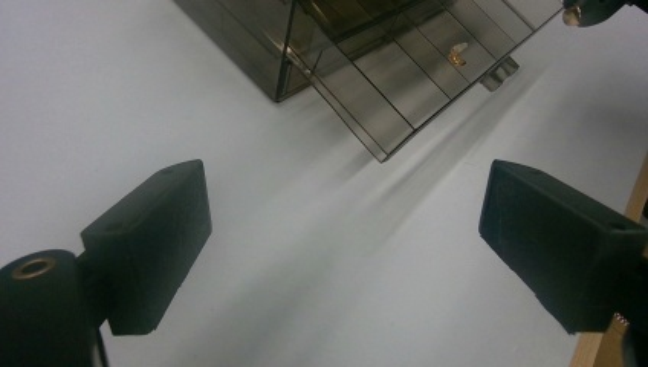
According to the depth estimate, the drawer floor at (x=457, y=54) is 296 millimetres from the camera.
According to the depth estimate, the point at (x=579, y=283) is 71 millimetres from the camera.
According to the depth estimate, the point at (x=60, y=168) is 165 millimetres from the camera.
